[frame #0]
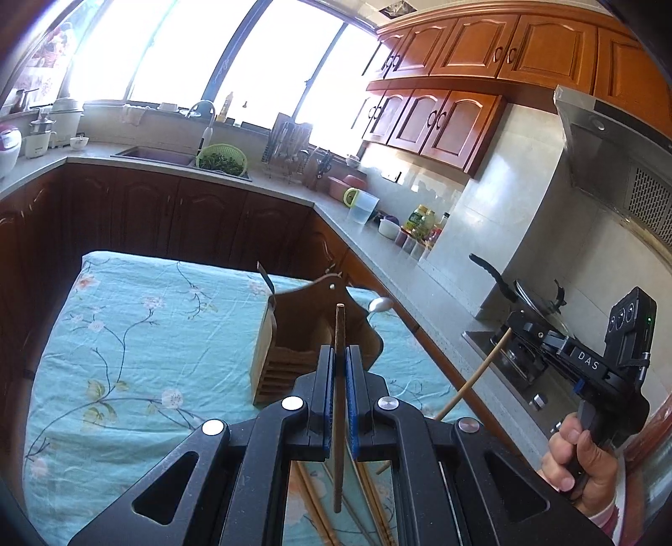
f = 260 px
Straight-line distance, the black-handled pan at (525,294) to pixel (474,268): 30.7 cm.
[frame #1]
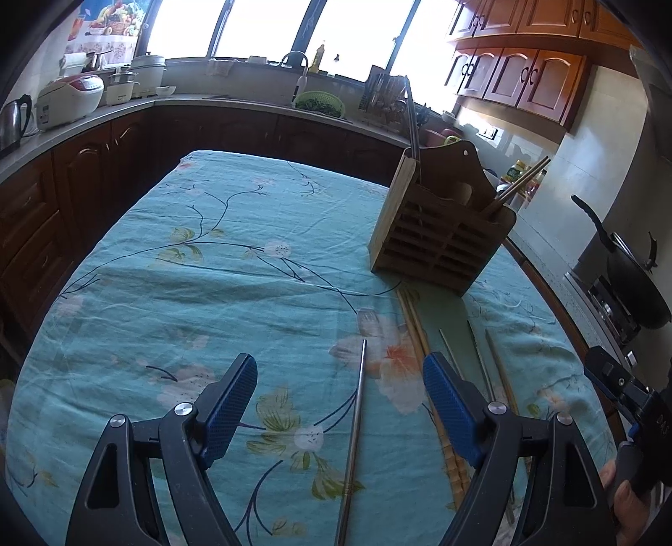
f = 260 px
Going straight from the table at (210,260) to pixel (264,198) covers 16.5 cm.
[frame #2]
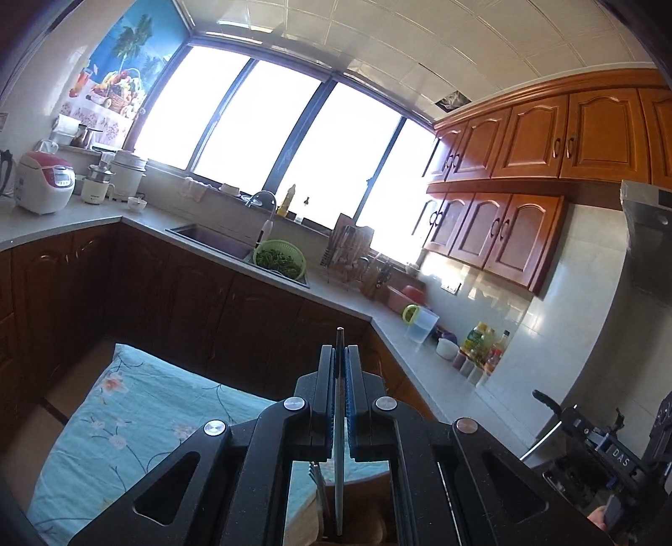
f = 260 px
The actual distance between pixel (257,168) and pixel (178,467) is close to 193.5 cm.
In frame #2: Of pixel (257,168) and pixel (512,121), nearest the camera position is pixel (512,121).
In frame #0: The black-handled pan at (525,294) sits 59.4 cm from the camera.
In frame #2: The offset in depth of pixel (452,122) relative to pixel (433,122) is -23.6 cm.
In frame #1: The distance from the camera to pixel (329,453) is 14.4 cm.
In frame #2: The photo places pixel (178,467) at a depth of 4.3 cm.
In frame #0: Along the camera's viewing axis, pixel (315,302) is 32.5 cm out.
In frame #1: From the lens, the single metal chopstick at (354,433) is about 16.0 cm away.
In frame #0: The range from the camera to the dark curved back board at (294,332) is 32.4 cm.
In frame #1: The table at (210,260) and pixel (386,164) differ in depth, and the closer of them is the table at (210,260).
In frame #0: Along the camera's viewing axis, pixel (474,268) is 88.6 cm out.
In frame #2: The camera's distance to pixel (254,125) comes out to 155.6 cm.
